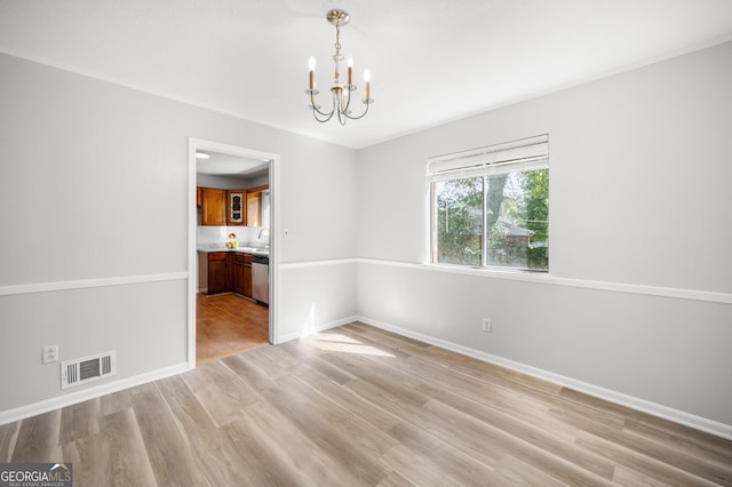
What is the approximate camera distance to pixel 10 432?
2.03 metres

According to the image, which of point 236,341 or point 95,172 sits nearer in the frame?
point 95,172

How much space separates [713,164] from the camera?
6.71ft

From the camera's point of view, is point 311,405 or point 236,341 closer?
point 311,405

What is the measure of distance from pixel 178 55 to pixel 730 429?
4.54 metres

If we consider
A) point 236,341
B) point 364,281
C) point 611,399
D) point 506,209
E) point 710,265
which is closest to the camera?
point 710,265

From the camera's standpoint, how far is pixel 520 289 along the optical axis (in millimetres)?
2918

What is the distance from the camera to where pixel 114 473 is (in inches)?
67.6

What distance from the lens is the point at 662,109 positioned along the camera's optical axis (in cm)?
221

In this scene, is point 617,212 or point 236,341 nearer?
point 617,212

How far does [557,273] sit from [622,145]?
44.4 inches

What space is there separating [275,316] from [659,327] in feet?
11.6

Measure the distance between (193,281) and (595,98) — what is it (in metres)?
3.92

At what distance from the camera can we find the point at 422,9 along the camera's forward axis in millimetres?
1721

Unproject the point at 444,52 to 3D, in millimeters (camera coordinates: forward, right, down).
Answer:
(2127, 548, -1341)

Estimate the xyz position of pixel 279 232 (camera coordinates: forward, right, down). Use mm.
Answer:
(3643, -1035, -130)

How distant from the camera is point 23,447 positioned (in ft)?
6.20

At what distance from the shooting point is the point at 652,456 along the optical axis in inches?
72.9

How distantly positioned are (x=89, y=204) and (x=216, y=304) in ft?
11.1

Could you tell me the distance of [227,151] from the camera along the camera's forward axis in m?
3.18

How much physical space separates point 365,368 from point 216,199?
206 inches

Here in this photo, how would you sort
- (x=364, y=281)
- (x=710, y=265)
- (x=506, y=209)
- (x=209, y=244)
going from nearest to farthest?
(x=710, y=265), (x=506, y=209), (x=364, y=281), (x=209, y=244)

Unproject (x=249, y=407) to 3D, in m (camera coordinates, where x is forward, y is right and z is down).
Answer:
(2.36, -0.90, 1.27)
